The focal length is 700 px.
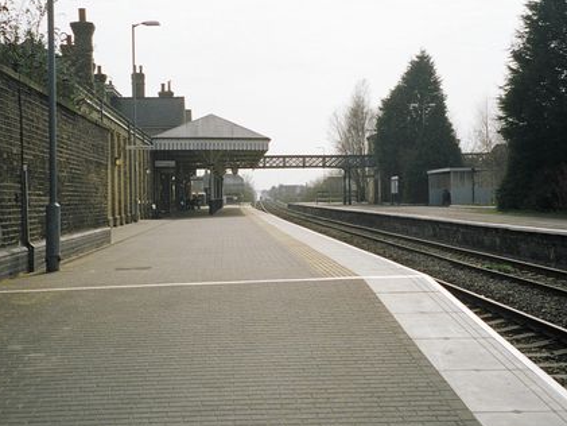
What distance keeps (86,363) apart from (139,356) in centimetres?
46

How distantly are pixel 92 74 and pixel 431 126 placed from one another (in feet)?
150

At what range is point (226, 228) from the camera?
91.8ft

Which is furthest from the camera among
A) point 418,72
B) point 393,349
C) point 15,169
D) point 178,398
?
point 418,72

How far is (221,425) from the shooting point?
467 centimetres

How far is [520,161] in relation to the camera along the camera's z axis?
40.0 m

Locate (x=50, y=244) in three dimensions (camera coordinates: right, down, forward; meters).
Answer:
(-4.09, 0.55, 12.40)

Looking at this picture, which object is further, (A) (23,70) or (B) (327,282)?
(A) (23,70)

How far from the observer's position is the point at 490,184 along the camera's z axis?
196 feet

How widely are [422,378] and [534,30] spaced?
38.3 meters

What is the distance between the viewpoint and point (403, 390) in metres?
5.31

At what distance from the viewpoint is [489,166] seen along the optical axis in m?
65.2

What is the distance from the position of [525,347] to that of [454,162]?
63.2 meters

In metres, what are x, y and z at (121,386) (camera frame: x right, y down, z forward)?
(-1.26, 1.35, 5.54)

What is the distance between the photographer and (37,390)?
548cm

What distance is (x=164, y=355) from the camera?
641 centimetres

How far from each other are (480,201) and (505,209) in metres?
15.5

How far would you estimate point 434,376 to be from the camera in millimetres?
5625

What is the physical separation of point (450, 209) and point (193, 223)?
2125 cm

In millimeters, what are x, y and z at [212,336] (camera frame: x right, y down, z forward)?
(-710, 1225, 7042)

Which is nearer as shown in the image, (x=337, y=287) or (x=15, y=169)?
(x=337, y=287)

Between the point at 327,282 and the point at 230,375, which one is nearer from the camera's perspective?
the point at 230,375

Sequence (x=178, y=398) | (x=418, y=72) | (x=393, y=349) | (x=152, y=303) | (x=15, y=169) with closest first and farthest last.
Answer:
(x=178, y=398) < (x=393, y=349) < (x=152, y=303) < (x=15, y=169) < (x=418, y=72)
